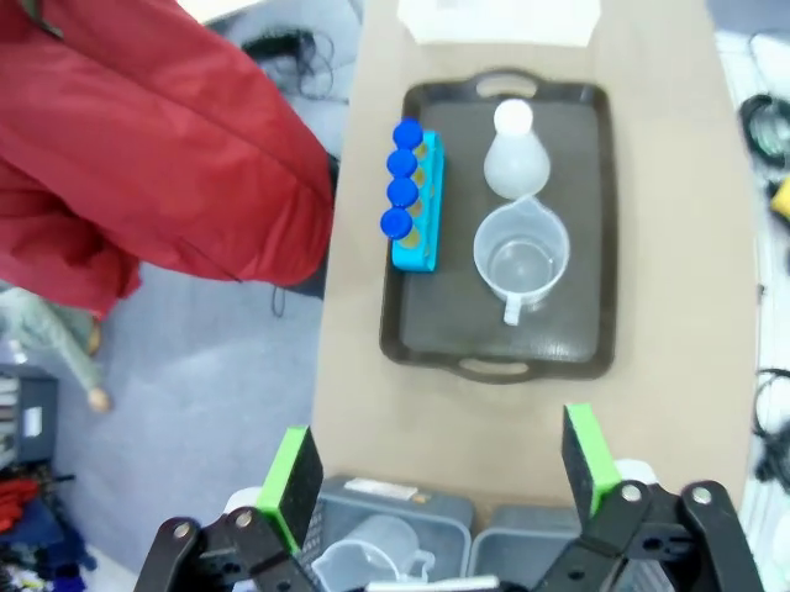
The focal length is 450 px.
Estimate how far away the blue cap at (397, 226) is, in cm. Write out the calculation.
True span ≈ 3.5 cm
Opposite edges: (387, 210), (404, 236)
Apparent span = √((404 - 387)² + (236 - 210)²) = 31 px
Distance from the camera = focal length × true span / apparent span = 450 × 3.5 / 31 = 50.8 cm
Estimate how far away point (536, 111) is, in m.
0.562
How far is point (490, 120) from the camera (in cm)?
57.9
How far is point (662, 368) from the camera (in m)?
0.485
